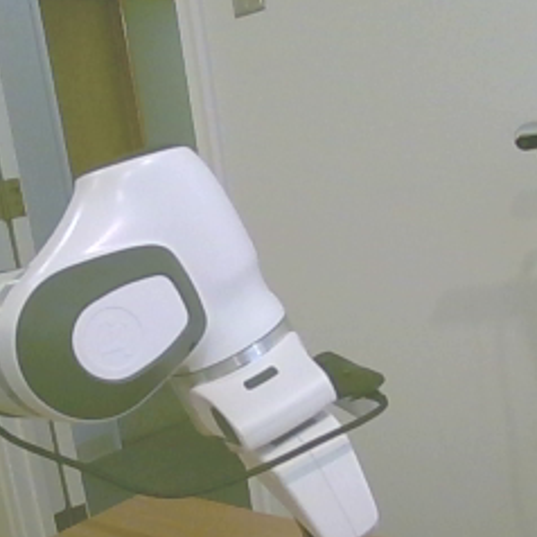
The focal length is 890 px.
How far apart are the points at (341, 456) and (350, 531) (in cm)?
4.5
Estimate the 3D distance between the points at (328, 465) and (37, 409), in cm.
16.8
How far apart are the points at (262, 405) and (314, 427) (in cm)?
3.3
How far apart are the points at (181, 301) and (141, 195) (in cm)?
6.5
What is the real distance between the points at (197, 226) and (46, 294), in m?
0.100
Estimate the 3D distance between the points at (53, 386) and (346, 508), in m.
0.180
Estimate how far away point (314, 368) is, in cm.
52.6
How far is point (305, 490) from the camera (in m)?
0.509
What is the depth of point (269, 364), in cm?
53.9
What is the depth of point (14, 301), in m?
0.478
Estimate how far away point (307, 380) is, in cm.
51.5
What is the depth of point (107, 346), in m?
0.473
